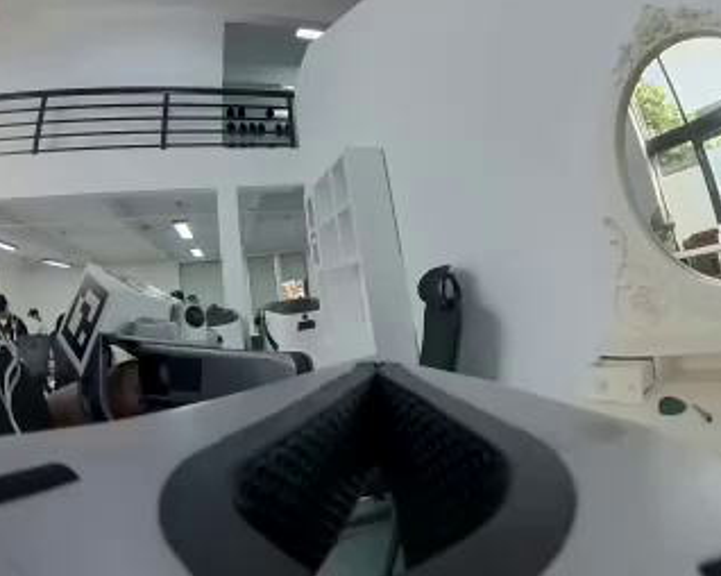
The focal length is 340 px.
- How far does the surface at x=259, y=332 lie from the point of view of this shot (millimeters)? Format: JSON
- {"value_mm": 3251}
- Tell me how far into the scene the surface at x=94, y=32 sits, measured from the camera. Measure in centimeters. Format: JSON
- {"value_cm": 310.4}
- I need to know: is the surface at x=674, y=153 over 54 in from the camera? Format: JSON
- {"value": false}
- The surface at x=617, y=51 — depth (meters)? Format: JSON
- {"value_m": 0.608}
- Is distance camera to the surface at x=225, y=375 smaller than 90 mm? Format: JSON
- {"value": false}
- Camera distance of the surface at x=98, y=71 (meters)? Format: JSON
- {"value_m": 3.133}
